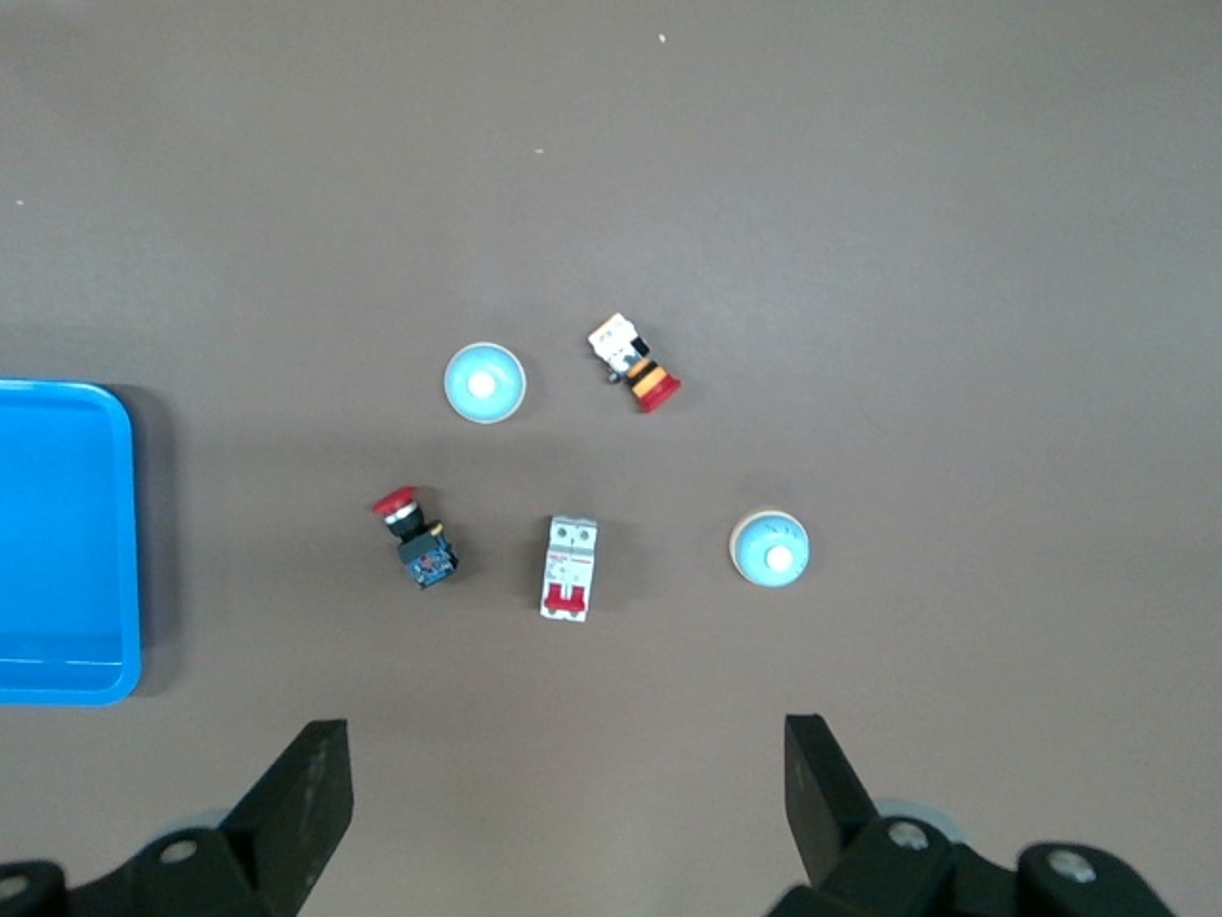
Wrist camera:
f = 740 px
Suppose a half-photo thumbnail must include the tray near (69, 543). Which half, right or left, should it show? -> left
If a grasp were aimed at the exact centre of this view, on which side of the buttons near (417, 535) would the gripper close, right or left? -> right
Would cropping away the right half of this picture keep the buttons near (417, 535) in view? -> yes
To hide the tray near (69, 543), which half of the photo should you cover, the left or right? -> left
